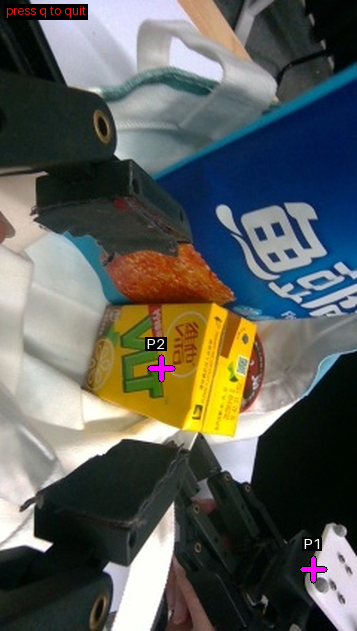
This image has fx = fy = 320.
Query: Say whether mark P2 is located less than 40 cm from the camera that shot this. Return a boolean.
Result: True
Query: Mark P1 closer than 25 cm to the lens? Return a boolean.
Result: True
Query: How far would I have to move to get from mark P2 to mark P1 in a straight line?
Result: 14.0 cm.
